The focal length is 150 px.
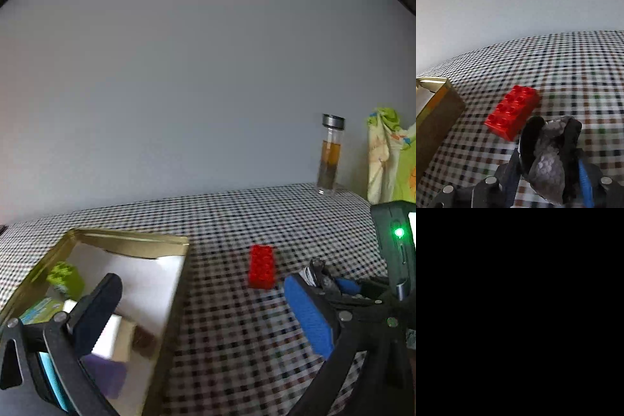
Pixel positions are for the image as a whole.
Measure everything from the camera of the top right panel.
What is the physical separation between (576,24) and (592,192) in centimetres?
36.3

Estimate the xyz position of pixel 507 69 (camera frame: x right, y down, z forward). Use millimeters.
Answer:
(-23, -60, 256)

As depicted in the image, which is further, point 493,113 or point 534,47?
point 534,47

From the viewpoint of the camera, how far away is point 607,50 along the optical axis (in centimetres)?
22.5

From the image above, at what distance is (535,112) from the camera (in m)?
0.166

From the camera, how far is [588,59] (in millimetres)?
216

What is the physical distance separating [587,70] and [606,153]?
13.1 cm

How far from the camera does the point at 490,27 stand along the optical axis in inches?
14.24

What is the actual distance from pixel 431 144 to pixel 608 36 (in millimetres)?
389

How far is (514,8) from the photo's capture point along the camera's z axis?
0.314 m

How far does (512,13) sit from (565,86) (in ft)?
0.874

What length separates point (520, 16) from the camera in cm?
32.7

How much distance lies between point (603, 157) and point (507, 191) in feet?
0.289

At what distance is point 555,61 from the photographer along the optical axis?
9.22 inches

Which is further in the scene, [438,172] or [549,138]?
[438,172]

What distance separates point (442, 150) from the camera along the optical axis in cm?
17.0

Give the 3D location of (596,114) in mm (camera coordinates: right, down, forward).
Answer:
(80, 11, 140)

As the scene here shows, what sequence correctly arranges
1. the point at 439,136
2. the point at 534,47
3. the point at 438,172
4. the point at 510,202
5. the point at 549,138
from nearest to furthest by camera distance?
1. the point at 510,202
2. the point at 549,138
3. the point at 438,172
4. the point at 439,136
5. the point at 534,47

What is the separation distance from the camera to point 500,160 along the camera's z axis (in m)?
0.137

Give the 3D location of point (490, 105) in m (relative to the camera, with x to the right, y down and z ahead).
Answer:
(-0.042, 0.002, 0.201)

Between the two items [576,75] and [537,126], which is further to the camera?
[576,75]

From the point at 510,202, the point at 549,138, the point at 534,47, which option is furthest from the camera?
the point at 534,47

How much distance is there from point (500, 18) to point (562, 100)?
29.9 centimetres
